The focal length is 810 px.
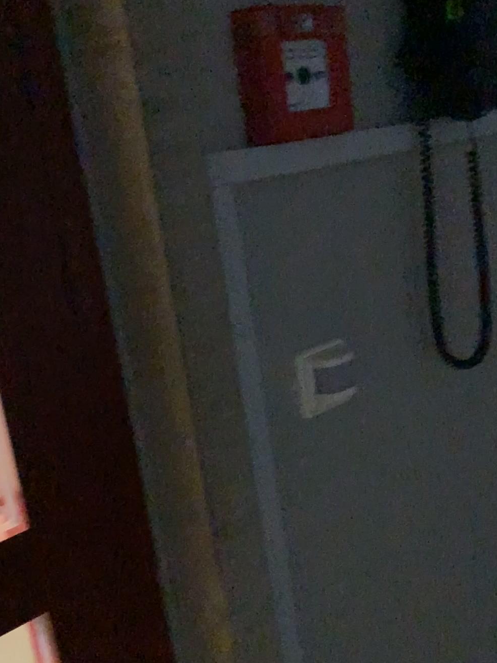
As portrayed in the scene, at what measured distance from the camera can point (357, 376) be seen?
1024 millimetres

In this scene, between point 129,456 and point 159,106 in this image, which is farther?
point 129,456

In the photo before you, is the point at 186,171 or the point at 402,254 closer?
the point at 186,171

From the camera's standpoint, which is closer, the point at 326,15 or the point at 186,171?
the point at 186,171

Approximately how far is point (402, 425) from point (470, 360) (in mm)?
183

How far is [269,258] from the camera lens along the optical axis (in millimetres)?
916

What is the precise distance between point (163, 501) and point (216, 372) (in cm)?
16

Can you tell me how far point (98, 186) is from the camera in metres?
0.80

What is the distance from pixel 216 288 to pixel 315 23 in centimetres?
32

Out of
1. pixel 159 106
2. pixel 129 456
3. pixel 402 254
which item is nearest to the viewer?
pixel 159 106

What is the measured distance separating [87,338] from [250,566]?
0.31 metres

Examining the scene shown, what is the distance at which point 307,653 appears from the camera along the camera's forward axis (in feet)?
3.29

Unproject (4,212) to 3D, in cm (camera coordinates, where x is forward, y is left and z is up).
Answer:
(74, 22, 11)

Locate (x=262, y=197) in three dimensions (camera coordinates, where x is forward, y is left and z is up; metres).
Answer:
(0.91, -0.02, 0.15)

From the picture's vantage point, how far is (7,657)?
2455 millimetres

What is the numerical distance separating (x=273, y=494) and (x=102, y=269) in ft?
1.06

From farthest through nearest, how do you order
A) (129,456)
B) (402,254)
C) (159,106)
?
(402,254)
(129,456)
(159,106)

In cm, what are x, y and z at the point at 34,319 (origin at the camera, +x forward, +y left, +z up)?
(77, 20, 1)

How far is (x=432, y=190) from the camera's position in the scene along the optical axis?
3.59 feet

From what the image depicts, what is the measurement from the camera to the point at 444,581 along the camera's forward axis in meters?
1.21

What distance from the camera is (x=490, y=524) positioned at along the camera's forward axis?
129cm

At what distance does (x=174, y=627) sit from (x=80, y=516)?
19cm

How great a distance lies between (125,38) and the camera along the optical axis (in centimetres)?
74
